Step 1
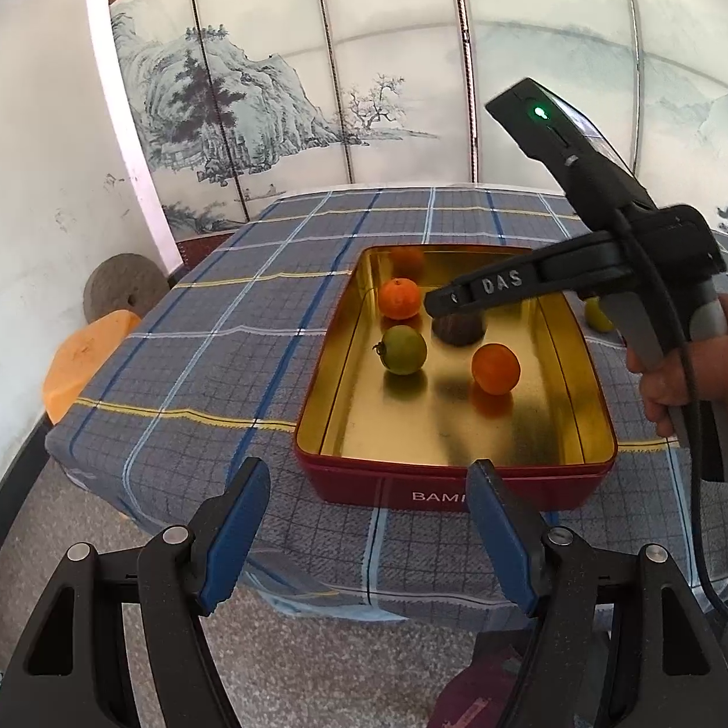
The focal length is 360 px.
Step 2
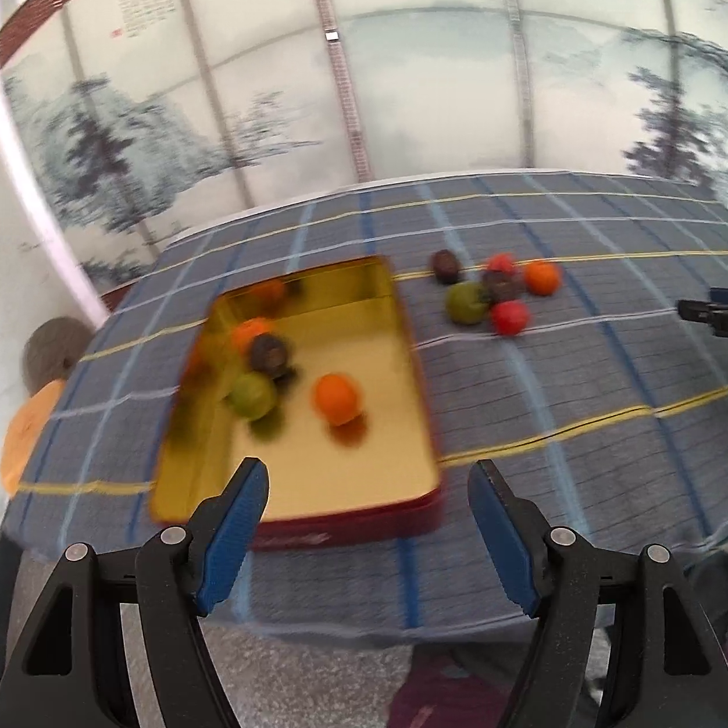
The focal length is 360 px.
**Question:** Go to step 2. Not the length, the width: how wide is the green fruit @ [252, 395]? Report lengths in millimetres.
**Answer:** about 37 mm

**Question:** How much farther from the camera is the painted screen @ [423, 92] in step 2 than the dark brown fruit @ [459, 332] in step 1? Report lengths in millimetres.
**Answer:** 448 mm

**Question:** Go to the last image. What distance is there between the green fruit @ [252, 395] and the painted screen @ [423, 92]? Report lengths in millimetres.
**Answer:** about 923 mm

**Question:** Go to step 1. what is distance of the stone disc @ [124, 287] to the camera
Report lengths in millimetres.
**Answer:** about 1300 mm

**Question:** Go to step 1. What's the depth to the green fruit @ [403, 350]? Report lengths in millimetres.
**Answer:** about 252 mm

